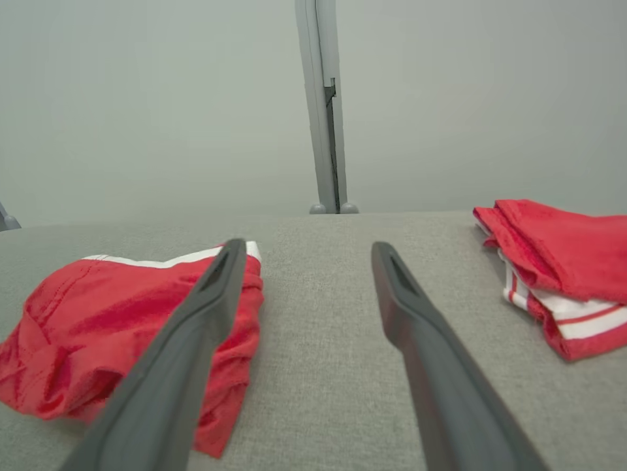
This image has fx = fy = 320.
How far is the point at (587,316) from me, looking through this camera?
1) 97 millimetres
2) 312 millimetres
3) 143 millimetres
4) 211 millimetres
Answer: 4
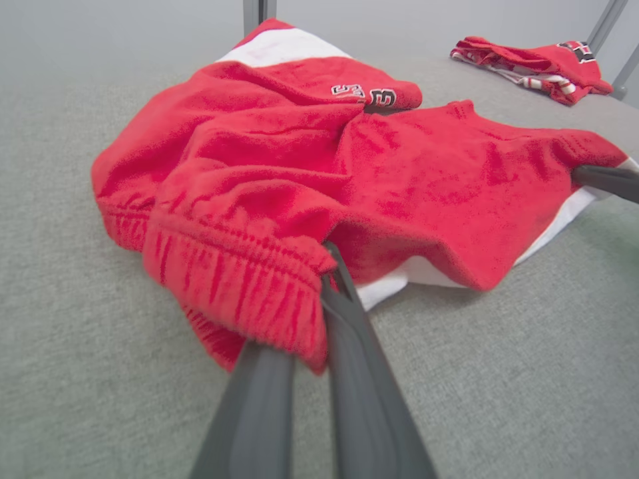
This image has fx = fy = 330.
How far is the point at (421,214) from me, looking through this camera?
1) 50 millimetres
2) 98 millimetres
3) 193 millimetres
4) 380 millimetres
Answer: 3
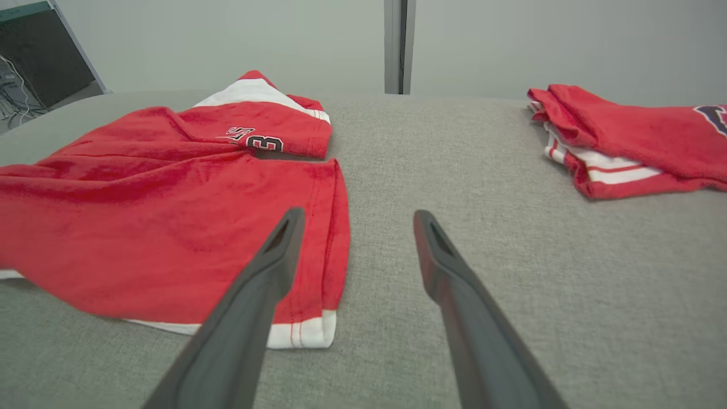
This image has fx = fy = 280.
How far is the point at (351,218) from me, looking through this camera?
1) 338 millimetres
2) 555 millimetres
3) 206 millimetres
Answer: 3
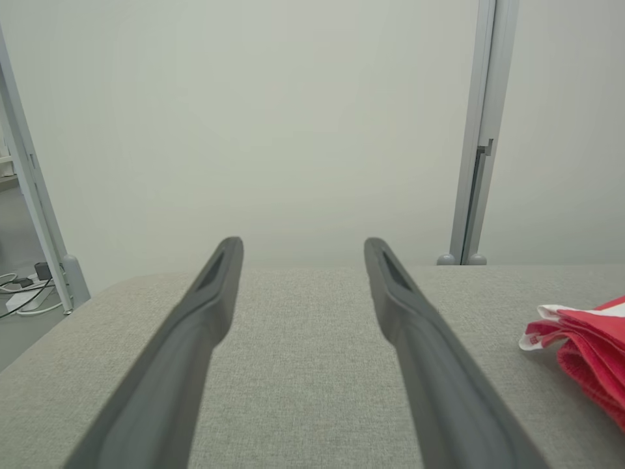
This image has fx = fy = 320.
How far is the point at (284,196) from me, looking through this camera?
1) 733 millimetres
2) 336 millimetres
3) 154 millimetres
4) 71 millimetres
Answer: 1
